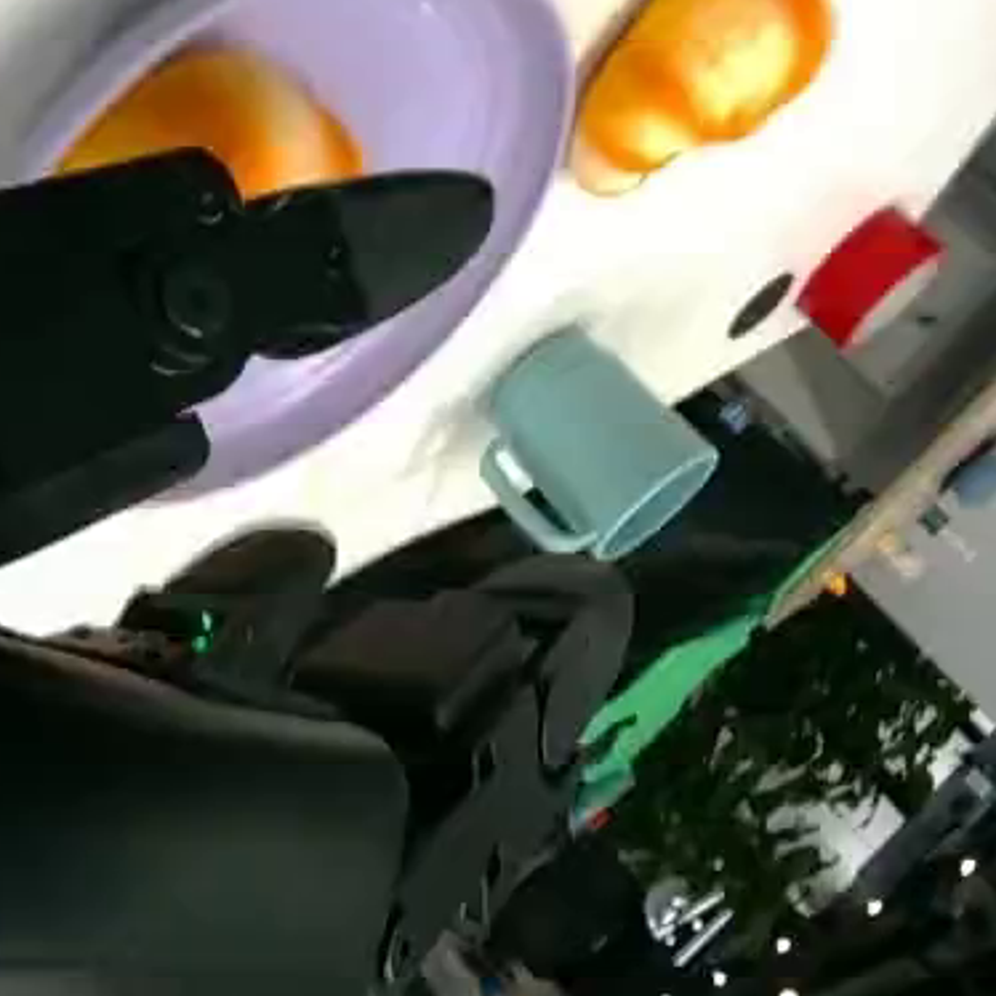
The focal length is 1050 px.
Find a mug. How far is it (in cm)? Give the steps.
Position in the image: (600, 446)
Edges: (512, 520), (646, 386)
Apparent size = √((646 − 512)² + (520 − 386)²) = 190 px
Actual size ≈ 9.1 cm
Depth = focal length × actual size / apparent size = 1050 × 9.1 / 190 = 50.3 cm
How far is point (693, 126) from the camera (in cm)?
35.2
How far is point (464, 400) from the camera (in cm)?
50.3
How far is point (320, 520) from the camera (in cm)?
49.5
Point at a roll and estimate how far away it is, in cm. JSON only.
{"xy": [201, 121], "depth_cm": 22.5}
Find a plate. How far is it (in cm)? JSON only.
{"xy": [451, 30], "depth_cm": 27.9}
